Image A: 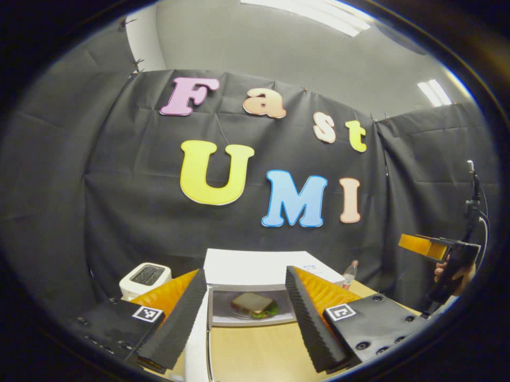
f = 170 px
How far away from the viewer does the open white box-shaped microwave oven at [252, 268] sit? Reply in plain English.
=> Estimated at 49.2 cm.
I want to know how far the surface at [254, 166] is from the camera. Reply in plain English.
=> Close to 85.1 cm.
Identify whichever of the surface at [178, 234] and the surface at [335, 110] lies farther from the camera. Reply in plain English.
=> That's the surface at [335, 110].
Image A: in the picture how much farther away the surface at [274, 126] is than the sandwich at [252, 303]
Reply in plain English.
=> Roughly 39.6 cm farther from the camera.
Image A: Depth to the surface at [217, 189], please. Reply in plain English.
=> About 76.7 cm from the camera.
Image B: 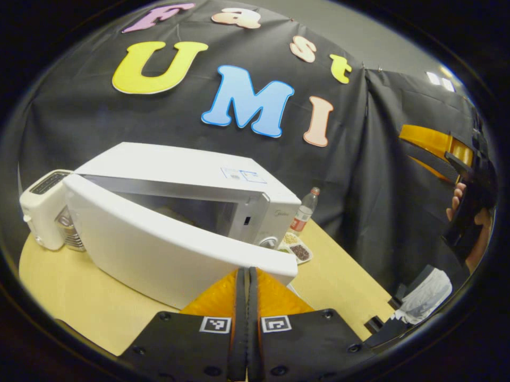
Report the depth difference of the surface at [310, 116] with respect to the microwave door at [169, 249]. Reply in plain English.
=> Something like 64.2 cm.
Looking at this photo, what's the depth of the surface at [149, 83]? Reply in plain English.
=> Roughly 39.4 cm from the viewpoint.
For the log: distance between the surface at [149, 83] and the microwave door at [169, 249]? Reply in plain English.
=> About 64.0 cm, straight-line.
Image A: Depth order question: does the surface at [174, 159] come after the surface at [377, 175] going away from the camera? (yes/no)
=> no
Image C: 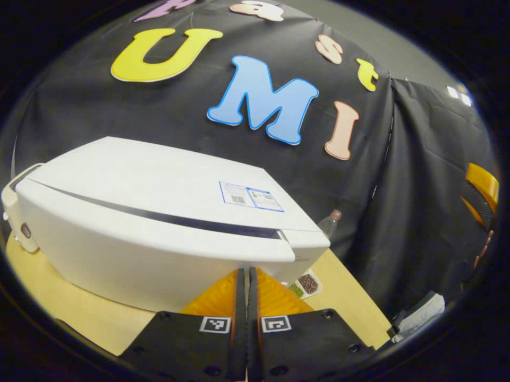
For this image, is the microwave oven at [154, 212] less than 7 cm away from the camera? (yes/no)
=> no
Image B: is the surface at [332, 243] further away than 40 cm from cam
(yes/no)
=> yes
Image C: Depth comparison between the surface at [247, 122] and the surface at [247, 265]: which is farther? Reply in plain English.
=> the surface at [247, 122]
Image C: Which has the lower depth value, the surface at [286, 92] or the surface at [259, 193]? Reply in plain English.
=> The surface at [259, 193] sits closer.
